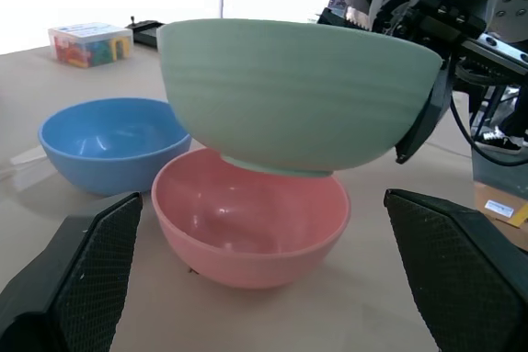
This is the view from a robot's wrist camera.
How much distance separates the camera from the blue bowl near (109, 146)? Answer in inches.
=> Depth: 14.5in.
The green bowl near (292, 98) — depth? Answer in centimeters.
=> I'd say 13.9cm.
